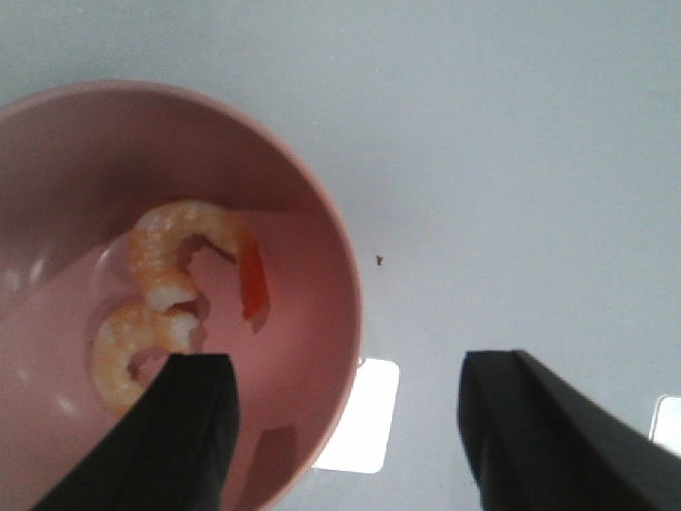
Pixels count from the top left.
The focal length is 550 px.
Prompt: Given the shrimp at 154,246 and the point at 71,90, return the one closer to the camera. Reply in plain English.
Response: Of the two, the shrimp at 154,246 and the point at 71,90, the one nearest the camera is the point at 71,90.

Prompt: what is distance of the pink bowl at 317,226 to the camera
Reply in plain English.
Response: The scene depth at the pink bowl at 317,226 is 172 millimeters.

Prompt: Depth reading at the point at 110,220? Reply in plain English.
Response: The point at 110,220 is at a depth of 197 millimeters.

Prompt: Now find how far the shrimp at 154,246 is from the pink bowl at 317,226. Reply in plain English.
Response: The estimated distance from the shrimp at 154,246 to the pink bowl at 317,226 is 63 millimeters.

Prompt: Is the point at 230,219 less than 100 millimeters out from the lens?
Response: no

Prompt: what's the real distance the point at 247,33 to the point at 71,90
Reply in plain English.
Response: A string stretched from the point at 247,33 to the point at 71,90 would measure 83 millimeters.

